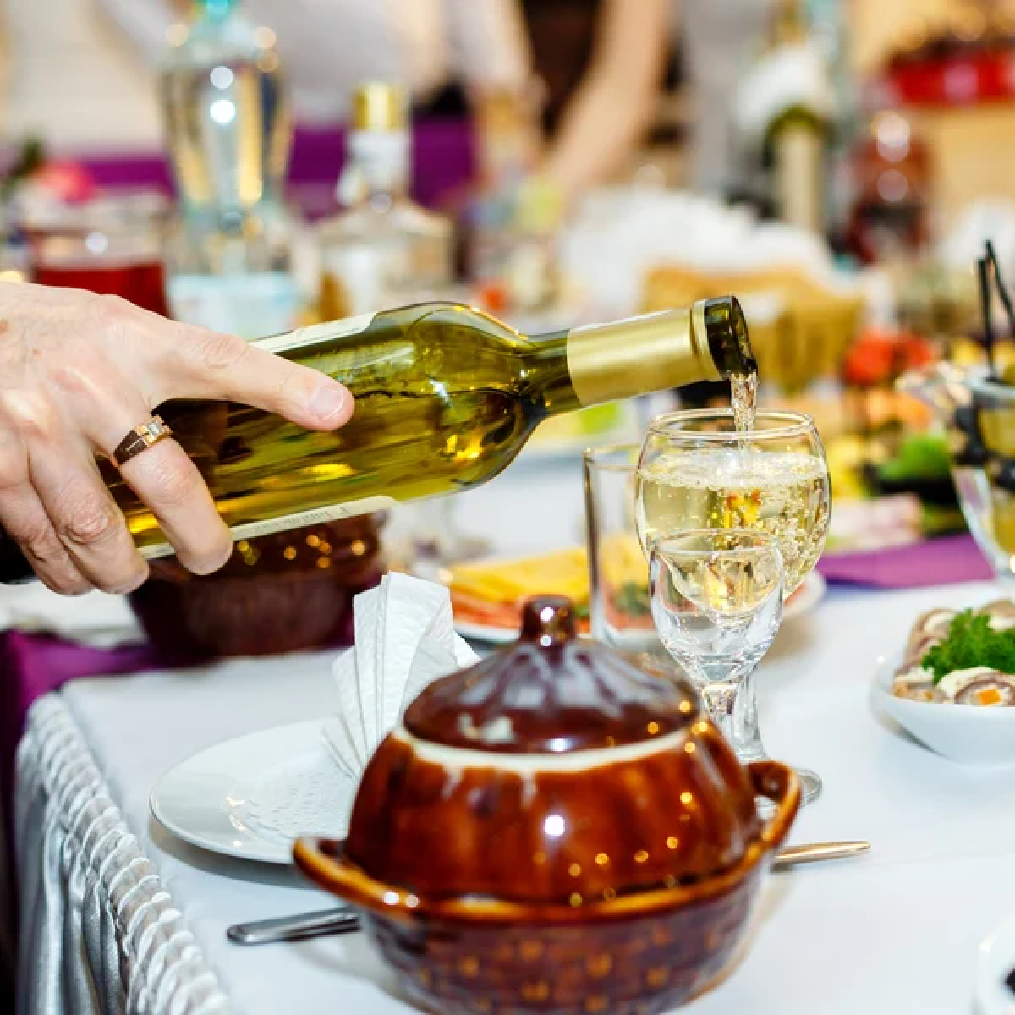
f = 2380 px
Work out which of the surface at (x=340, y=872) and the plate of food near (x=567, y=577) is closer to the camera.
The surface at (x=340, y=872).
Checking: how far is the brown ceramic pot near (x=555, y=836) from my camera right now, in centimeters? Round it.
75 centimeters.
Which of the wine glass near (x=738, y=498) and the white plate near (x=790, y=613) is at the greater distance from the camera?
The white plate.
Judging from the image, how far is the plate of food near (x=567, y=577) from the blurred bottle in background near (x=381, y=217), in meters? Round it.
0.66 meters.
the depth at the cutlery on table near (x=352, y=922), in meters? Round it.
0.85 meters.
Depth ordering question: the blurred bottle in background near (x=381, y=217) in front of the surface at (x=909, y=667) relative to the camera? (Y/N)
N.
